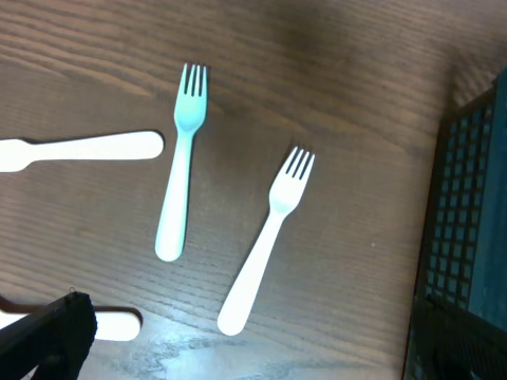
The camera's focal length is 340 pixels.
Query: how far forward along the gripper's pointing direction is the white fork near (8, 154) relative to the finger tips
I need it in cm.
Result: 19
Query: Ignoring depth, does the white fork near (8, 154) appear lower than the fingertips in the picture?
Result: no
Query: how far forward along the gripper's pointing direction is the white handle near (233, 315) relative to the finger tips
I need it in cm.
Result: 14
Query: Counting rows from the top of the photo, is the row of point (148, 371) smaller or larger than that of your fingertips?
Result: larger
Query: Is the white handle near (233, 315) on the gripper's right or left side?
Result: left
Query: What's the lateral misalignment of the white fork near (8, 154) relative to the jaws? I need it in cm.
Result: left 20
